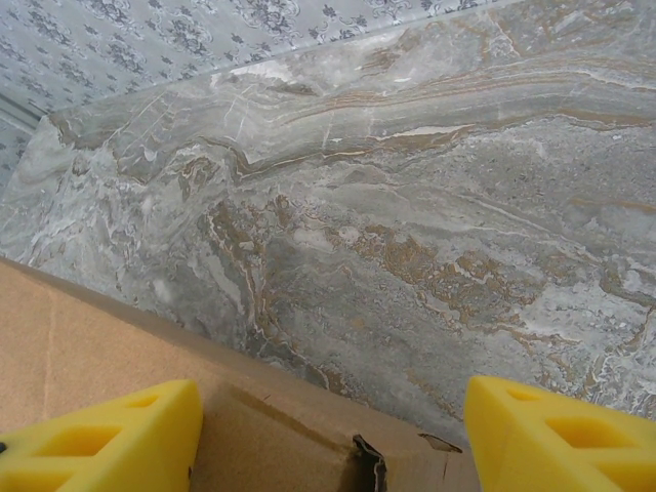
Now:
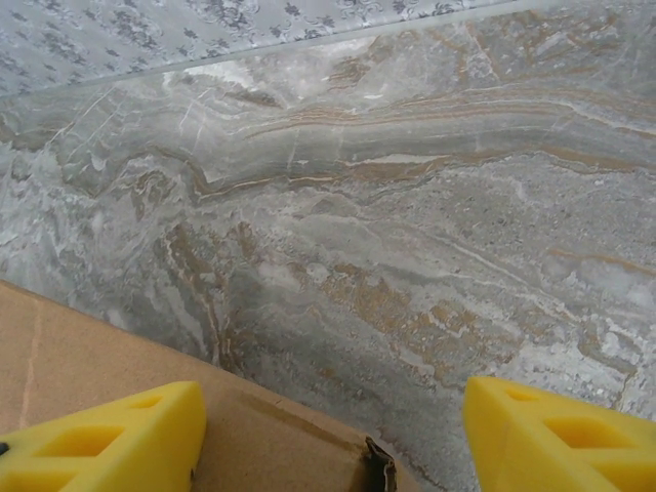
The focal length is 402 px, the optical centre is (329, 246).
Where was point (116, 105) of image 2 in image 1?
[168, 105]
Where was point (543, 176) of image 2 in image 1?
[563, 136]
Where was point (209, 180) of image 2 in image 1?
[250, 162]
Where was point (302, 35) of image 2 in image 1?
[338, 35]
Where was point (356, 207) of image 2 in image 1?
[385, 175]
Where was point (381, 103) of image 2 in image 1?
[410, 84]
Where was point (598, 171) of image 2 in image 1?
[615, 127]
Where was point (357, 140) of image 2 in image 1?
[387, 118]
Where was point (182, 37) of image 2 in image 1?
[230, 42]
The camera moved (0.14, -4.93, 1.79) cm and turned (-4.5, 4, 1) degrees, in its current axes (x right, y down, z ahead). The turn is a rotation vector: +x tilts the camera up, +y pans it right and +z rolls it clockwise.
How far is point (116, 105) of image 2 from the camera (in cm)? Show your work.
Match in image 1: (168, 105)
Lens distortion: small
Corrected for the turn = (168, 105) rotated by (4.5, -4, -1) degrees = (126, 67)
Disparity in y = 67 - 105 = -38 px
Pixels from centre = 67 - 246 = -179 px
Depth = (focal length * move down - pixels from centre * move ahead) / disparity = (402 * (-4.93) - (-179) * 1.79) / (-38) = (-1981.86 - (-320.41)) / (-38) = -1661.45 / (-38) = 43.7 cm
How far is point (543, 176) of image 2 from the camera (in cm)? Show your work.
Match in image 1: (563, 136)
Lens distortion: small
Corrected for the turn = (563, 136) rotated by (4.5, -4, -1) degrees = (530, 102)
Disparity in y = 102 - 176 = -74 px
Pixels from centre = 102 - 246 = -144 px
Depth = (focal length * move down - pixels from centre * move ahead) / disparity = (402 * (-4.93) - (-144) * 1.79) / (-74) = (-1981.86 - (-257.76)) / (-74) = -1724.1 / (-74) = 23.3 cm
